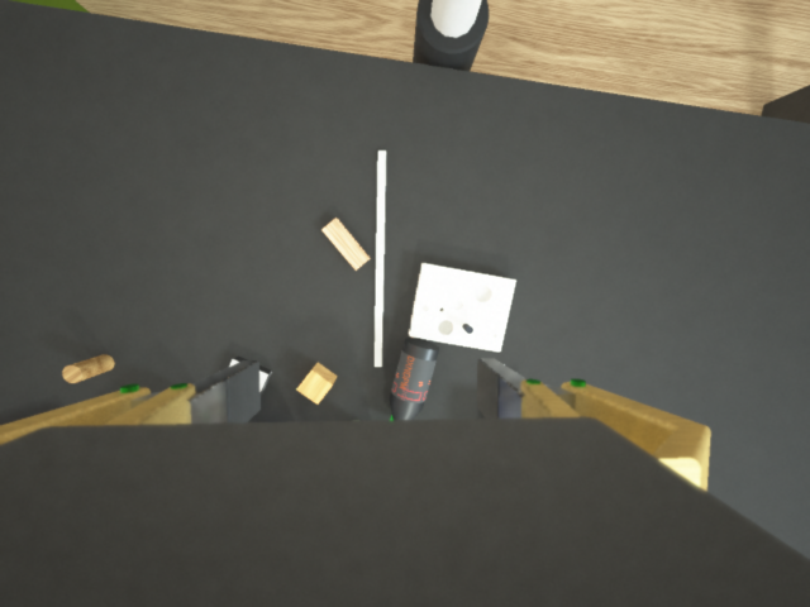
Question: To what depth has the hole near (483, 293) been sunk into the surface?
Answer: approximately 0.008m

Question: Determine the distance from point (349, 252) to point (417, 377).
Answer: approximately 0.189m

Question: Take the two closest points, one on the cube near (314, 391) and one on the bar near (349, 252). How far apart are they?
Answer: approximately 0.145m

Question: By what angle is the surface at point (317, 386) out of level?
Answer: approximately 0°

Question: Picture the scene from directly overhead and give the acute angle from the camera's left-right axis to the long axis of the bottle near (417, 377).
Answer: approximately 75°

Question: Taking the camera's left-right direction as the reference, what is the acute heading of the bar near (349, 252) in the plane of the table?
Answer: approximately 51°

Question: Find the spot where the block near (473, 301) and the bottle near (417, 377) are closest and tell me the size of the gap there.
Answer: approximately 0.005m

